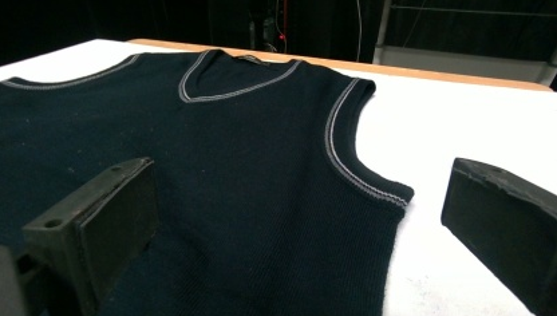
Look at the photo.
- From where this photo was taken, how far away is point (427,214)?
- Approx. 193 mm
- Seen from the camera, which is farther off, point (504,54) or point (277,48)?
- Point (277,48)
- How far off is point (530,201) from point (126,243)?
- Approx. 97 mm
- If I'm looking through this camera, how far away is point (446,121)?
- Approx. 292 mm
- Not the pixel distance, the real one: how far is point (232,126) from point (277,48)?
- Approx. 1913 mm
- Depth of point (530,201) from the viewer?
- Approx. 67 mm
